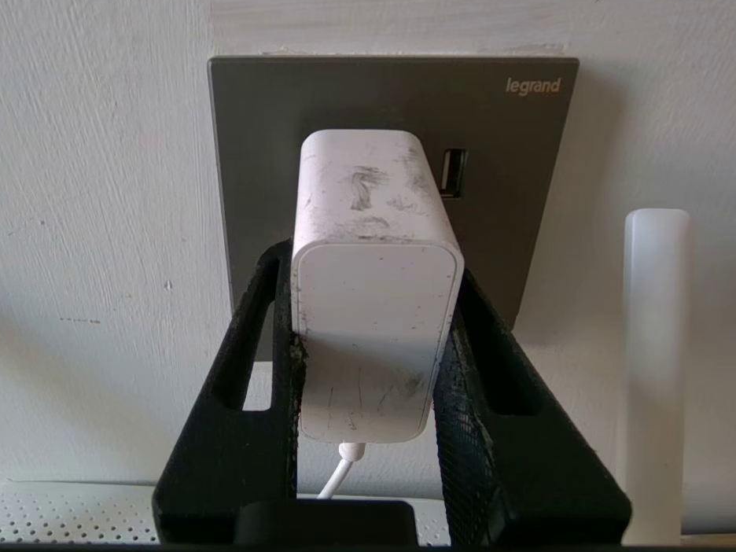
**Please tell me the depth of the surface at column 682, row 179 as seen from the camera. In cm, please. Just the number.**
15.2

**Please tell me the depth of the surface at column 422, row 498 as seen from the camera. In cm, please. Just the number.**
20.9

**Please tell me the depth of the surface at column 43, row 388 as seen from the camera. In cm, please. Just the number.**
16.4

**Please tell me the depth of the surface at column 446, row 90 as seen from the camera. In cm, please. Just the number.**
12.3

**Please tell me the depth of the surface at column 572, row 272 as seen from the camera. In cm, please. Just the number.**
16.3

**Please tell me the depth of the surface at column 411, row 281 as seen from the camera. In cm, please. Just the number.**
9.5

